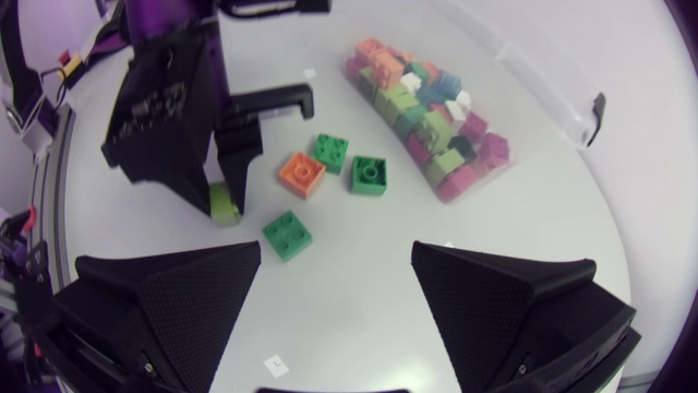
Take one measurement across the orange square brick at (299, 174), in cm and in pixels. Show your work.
True size ≈ 3.6 cm
Opposite edges: (289, 189), (312, 158)
Apparent size = √((312 - 289)² + (189 - 158)²) = 39 px
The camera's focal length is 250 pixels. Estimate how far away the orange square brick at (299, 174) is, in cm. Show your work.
Depth = focal length · true size / apparent size = 250 · 3.6 / 39 = 23.1 cm
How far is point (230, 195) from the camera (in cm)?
19.1
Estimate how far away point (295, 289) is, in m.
0.197
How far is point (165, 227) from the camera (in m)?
0.203
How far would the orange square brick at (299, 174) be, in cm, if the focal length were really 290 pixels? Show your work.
Depth = focal length · true size / apparent size = 290 · 3.6 / 39 = 26.8 cm
